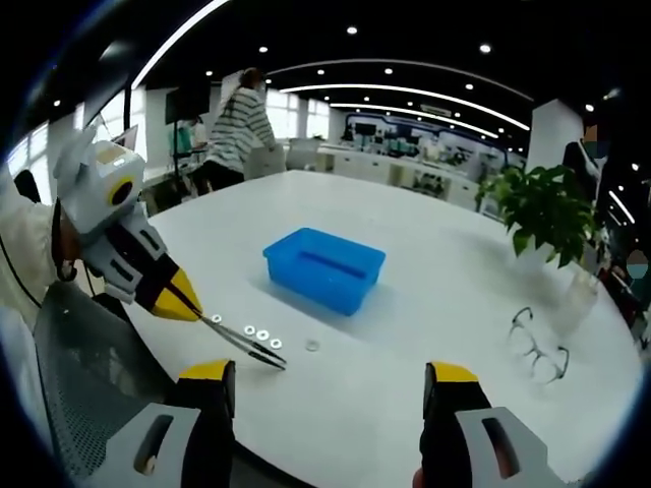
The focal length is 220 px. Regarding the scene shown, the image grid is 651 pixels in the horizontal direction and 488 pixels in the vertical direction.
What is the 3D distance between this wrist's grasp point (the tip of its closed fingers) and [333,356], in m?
0.123

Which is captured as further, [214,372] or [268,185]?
[268,185]

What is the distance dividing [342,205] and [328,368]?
554mm

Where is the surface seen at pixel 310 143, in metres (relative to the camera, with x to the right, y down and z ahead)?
(-0.249, -1.715, 2.801)

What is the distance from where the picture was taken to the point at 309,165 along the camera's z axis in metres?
2.946

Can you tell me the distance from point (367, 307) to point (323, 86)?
5.831 metres

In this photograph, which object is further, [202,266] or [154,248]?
[202,266]

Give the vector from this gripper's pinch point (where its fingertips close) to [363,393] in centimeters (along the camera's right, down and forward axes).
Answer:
(3.4, 8.0, 7.1)

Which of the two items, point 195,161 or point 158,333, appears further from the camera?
point 195,161

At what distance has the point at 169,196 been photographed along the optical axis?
201.7 cm

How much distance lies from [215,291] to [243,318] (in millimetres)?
82

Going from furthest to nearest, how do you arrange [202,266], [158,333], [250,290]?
[202,266] > [250,290] > [158,333]

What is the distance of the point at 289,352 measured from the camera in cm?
23.7

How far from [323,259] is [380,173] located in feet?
8.207

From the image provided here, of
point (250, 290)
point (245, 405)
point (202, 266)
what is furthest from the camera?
point (202, 266)

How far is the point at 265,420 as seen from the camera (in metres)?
0.163

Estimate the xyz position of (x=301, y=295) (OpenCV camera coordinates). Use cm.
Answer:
(-4.0, 5.2, 32.3)

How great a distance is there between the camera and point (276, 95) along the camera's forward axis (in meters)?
4.345

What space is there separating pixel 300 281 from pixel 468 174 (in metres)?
3.274

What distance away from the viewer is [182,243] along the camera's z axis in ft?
1.403

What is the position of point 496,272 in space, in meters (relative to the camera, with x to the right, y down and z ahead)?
(0.425, 0.029, 0.418)

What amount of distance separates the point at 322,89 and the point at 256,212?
626.3 cm

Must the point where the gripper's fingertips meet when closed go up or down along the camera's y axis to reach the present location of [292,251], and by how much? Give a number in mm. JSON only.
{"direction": "up", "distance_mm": 79}

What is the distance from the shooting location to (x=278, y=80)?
12.672 ft

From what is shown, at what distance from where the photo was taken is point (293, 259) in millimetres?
396

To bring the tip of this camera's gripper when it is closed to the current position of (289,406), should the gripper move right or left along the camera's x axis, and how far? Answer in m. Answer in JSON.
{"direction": "left", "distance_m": 0.043}

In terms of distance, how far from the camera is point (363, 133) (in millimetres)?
4927
